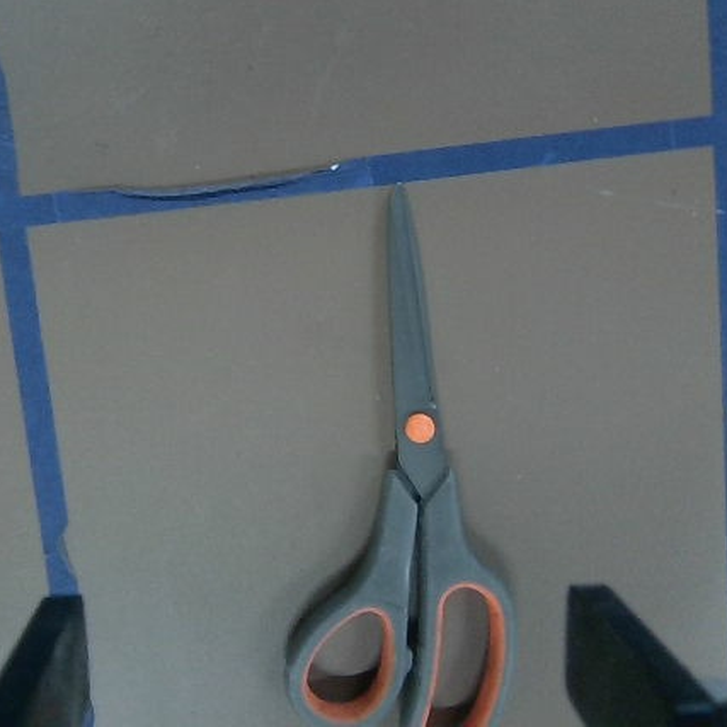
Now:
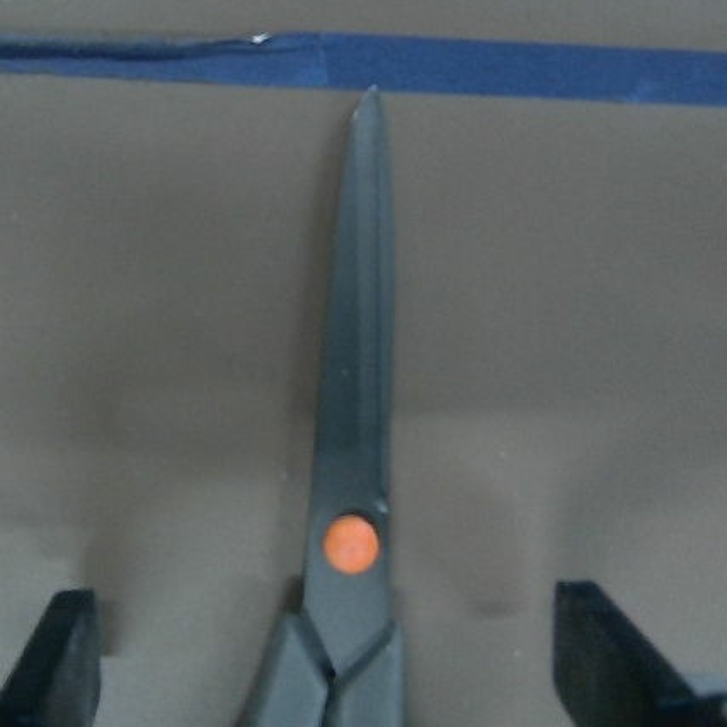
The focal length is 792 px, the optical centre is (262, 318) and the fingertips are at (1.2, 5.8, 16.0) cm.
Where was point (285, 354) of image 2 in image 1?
[368, 332]
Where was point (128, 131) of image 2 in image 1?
[270, 227]
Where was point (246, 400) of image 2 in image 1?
[351, 360]
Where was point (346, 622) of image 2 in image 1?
[423, 469]
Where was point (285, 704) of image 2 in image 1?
[396, 516]
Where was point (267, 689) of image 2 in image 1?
[385, 511]
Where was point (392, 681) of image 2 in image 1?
[452, 499]
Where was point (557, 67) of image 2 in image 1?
[498, 153]
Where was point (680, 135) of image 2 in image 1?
[572, 179]
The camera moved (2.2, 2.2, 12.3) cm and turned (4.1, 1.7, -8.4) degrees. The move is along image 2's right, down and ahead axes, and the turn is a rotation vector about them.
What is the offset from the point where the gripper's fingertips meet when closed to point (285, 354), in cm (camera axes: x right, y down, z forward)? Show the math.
Same point in image 1: (368, 332)
Lens distortion: small
With the camera's turn undone = (368, 332) rotated by (-4.1, -1.7, 8.4) degrees = (337, 402)
Parallax in x = 337 − 285 = 52 px
Pixels from centre = 337 − 262 = 75 px
Depth = (focal length × move right − pixels from centre × move ahead) / parallax = (792 × 2.2 − 75 × 12.3) / 52 = (1742.4 − 922.5) / 52 = 819.9 / 52 = 15.8 cm
Right of the camera = (x − centre x) × depth / focal length = (285 − 262) × 15.8 / 792 = 0.5 cm
Down from the camera = (y − centre y) × depth / focal length = (354 − 318) × 15.8 / 792 = 0.7 cm
From the fingertips = (right, down, depth) − fingertips = (0.5, 0.7, 15.8) − (1.2, 5.8, 16.0) = (-0.7, -5.1, -0.2) cm
Between the fingers? no
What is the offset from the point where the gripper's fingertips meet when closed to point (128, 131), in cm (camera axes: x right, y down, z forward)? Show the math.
Same point in image 1: (270, 227)
Lens distortion: small
With the camera's turn undone = (270, 227) rotated by (-4.1, -1.7, 8.4) degrees = (256, 284)
Parallax in y = 284 − 131 = 153 px
Pixels from centre = 284 − 318 = -34 px
Depth = (focal length × move down − pixels from centre × move ahead) / parallax = (792 × 2.2 − (-34) × 12.3) / 153 = (1742.4 − (-418.2)) / 153 = 2160.6 / 153 = 14.1 cm
Right of the camera = (x − centre x) × depth / focal length = (128 − 262) × 14.1 / 792 = -2.4 cm
Down from the camera = (y − centre y) × depth / focal length = (131 − 318) × 14.1 / 792 = -3.3 cm
From the fingertips = (right, down, depth) − fingertips = (-2.4, -3.3, 14.1) − (1.2, 5.8, 16.0) = (-3.6, -9.1, -1.9) cm
Between the fingers? no
